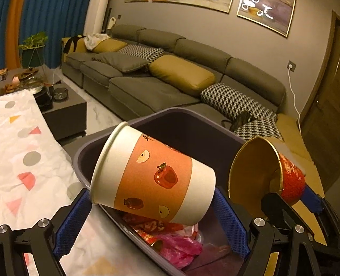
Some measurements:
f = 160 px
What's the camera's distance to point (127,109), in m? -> 1.27m
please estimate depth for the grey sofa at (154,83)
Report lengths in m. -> 1.41m
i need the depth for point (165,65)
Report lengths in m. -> 1.50m
